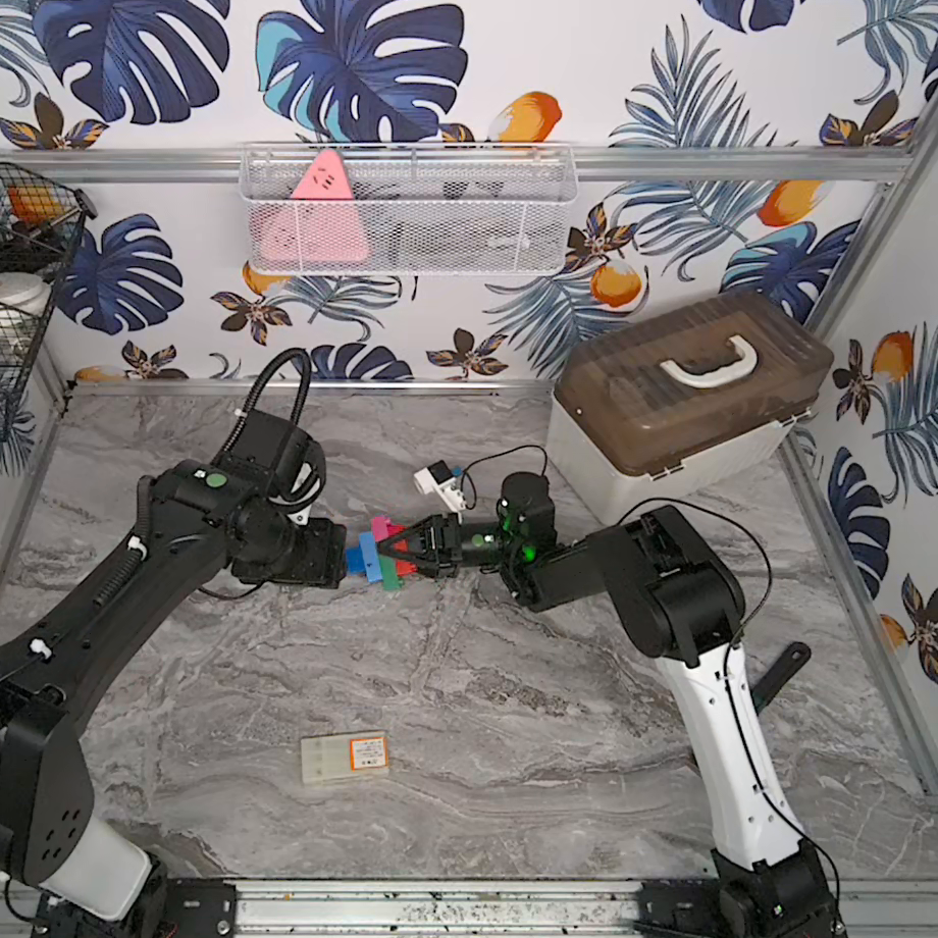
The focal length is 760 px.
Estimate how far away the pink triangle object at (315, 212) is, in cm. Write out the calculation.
Edges: (315, 162), (315, 262)
Physical size ≈ 11.5 cm
Size in the image = 262 − 162 = 100 px
Distance from the camera = focal length × physical size / size in the image = 760 × 11.5 / 100 = 87.4 cm
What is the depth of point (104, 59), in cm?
87.1
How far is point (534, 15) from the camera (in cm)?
83.3
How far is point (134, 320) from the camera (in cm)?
118.5
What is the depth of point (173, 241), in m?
1.074
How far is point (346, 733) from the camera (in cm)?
88.7
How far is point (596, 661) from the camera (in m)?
0.949
